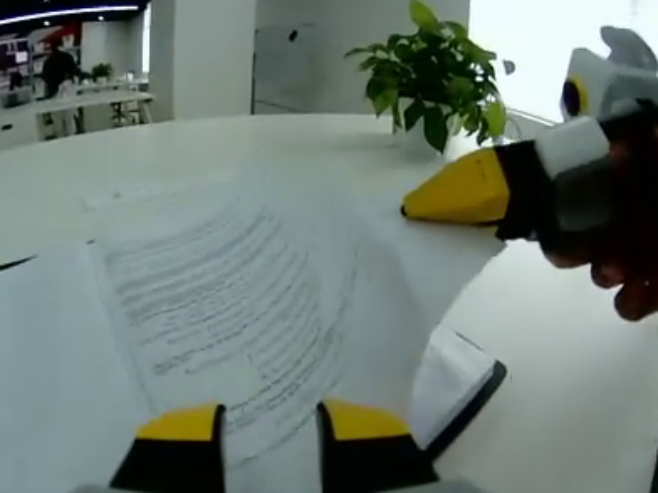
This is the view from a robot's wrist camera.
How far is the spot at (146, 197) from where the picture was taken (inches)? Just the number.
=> 15.6
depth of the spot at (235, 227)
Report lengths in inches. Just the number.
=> 13.1
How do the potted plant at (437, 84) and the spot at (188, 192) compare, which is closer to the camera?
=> spot at (188, 192)
